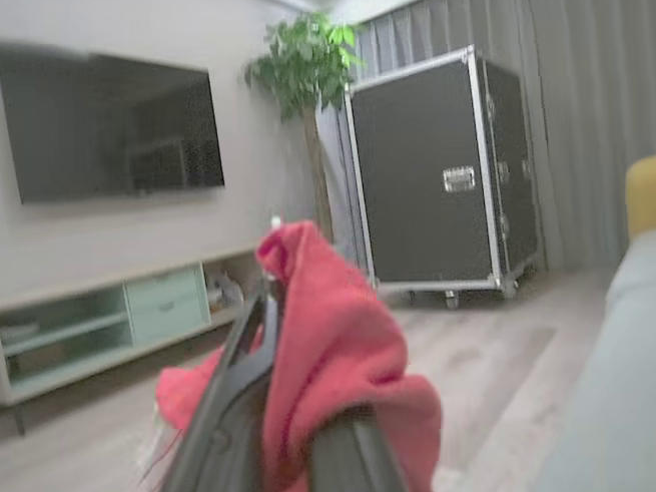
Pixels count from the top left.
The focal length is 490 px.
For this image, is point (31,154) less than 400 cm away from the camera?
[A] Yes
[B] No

[A]

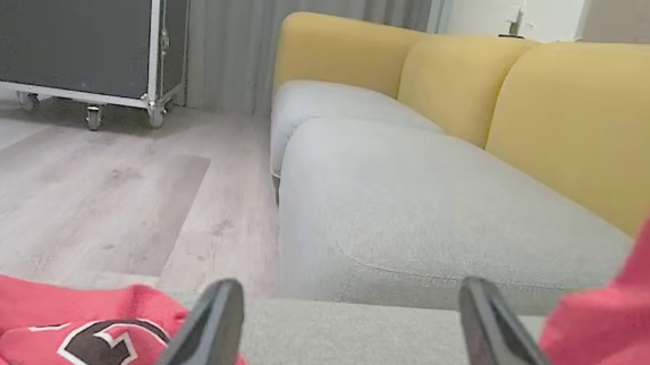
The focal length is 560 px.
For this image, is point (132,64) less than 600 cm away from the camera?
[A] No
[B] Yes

[B]

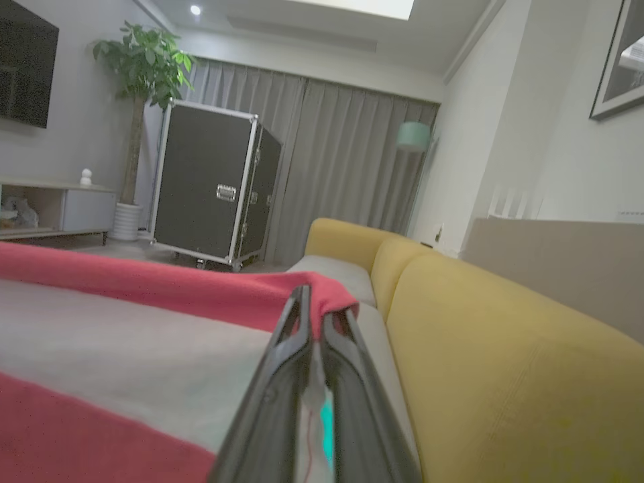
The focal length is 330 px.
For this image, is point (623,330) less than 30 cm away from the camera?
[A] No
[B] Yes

[A]

